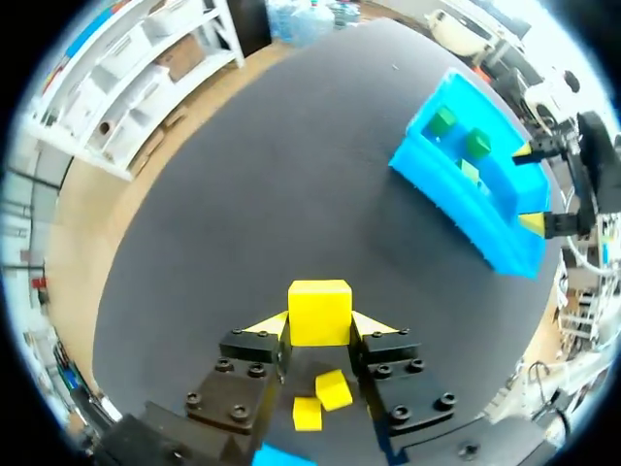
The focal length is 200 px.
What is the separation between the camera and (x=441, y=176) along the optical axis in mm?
158

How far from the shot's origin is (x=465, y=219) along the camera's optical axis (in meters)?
0.18

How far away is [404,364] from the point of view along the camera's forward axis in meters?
0.06

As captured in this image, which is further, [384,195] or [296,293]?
[384,195]

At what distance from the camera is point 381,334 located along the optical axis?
8.0 cm

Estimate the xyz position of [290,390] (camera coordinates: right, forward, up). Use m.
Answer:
(-0.034, 0.185, -0.177)

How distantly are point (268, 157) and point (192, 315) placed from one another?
0.20m

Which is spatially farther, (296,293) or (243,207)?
(243,207)

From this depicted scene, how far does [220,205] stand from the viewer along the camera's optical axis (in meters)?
0.20

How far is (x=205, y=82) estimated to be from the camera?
38.49 inches

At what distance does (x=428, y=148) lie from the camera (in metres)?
0.14

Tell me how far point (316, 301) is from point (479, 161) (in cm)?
30.2

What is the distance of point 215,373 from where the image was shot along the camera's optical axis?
0.185 feet

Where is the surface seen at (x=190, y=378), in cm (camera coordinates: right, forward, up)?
(-16.7, 17.6, -18.2)

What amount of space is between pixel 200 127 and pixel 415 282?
1.055 ft

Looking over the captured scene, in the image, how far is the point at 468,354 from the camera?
19.8 cm

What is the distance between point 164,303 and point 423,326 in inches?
12.10

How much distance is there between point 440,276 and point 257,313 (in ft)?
0.67

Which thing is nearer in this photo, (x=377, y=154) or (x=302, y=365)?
(x=302, y=365)

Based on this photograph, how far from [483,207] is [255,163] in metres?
0.23

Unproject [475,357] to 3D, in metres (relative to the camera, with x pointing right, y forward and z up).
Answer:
(0.235, 0.199, -0.181)
